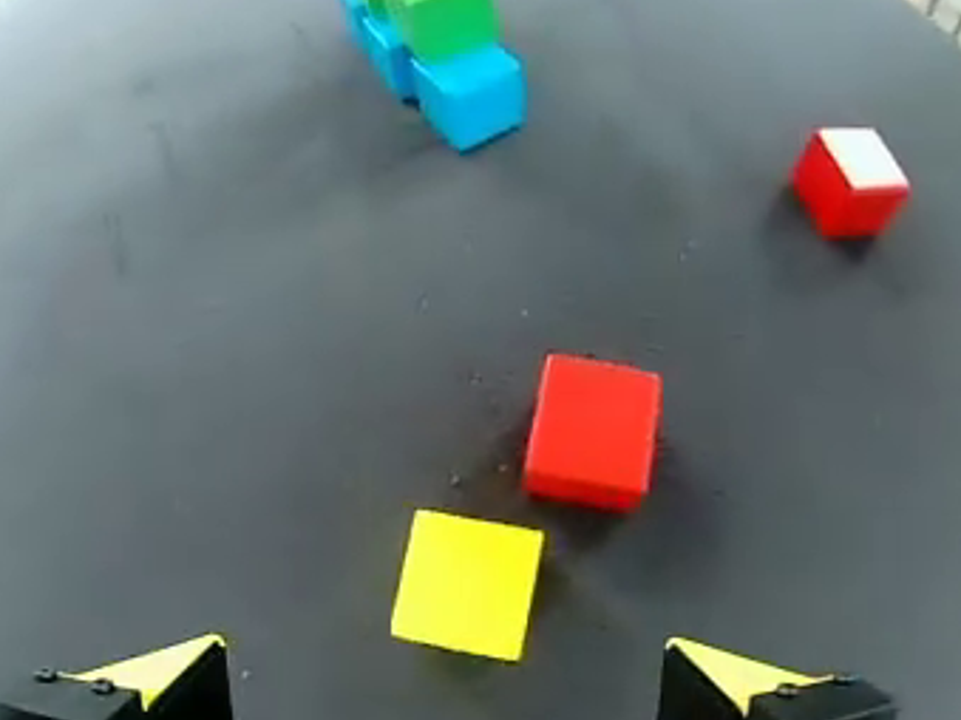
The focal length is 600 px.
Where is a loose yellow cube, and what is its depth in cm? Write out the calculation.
Position in the image: (471, 585)
Endpoints: (400, 571), (530, 598)
Size in pixels = √((530 - 400)² + (598 - 571)²) = 133 px
True size ≈ 3.1 cm
Distance from the camera = focal length · true size / size in pixels = 600 · 3.1 / 133 = 14.0 cm
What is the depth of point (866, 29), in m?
0.214
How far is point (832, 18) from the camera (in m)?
0.218
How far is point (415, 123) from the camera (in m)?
0.219
